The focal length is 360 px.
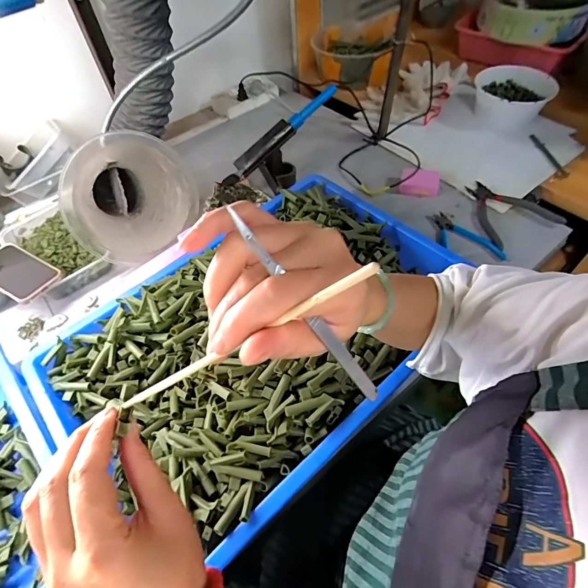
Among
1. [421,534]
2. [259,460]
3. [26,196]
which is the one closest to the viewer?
[421,534]

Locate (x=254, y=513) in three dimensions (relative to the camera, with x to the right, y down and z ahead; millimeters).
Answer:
(-40, 220, 366)

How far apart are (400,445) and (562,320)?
1.192ft

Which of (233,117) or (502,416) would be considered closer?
(502,416)

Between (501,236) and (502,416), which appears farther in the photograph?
(501,236)

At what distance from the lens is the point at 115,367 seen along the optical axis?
49.7cm

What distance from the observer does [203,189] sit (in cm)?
81.6

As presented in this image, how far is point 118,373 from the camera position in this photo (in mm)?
487

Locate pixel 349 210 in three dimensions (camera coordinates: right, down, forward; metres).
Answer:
(0.097, -0.146, 0.640)

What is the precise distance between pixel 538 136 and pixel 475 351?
27.76 inches

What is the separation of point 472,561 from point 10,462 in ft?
1.788

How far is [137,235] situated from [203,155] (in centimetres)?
32.6

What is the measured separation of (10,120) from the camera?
0.786 m

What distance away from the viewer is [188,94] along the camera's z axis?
1358 mm

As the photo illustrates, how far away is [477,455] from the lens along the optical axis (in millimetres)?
253

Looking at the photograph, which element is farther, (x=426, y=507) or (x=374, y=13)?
(x=374, y=13)

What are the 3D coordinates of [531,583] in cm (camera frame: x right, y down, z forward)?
(12.7, 15.5, 19.5)

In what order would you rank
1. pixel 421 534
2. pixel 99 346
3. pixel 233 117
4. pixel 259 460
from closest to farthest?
pixel 421 534 → pixel 259 460 → pixel 99 346 → pixel 233 117

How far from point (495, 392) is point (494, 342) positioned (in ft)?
0.136

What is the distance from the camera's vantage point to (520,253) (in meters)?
0.632

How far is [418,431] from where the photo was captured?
1.929ft

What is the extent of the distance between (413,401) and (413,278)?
39.4cm

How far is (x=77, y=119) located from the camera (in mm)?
862
